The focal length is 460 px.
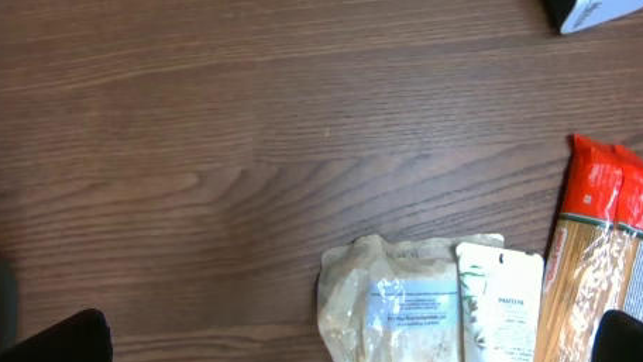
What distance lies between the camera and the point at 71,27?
393 mm

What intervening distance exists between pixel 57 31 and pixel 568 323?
0.467 meters

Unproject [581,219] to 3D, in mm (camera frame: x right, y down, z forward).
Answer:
(196, 29, 334)

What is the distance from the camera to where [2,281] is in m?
0.373

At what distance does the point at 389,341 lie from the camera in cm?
31.9

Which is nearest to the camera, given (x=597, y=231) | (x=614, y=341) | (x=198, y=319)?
(x=614, y=341)

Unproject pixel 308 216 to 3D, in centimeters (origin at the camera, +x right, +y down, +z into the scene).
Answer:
(-1.0, 2.8, 36.7)

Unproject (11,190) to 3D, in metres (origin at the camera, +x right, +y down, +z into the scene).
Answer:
(-0.250, 0.008, 0.380)

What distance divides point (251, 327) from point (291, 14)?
0.257m

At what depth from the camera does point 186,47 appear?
387mm

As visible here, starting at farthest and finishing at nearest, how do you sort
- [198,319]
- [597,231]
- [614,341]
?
[198,319], [597,231], [614,341]

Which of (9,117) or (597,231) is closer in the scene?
(597,231)

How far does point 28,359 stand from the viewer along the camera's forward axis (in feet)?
0.244

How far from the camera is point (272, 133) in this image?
1.232ft

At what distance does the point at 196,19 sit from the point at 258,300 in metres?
0.239

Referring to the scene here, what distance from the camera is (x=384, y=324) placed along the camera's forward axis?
1.054 feet

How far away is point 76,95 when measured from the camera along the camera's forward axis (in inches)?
15.22

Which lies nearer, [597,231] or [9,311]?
[597,231]

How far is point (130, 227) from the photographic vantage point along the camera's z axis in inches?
14.67

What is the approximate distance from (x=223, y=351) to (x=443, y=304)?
0.172 m

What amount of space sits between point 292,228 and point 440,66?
181 mm

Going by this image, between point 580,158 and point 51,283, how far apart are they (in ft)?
1.405
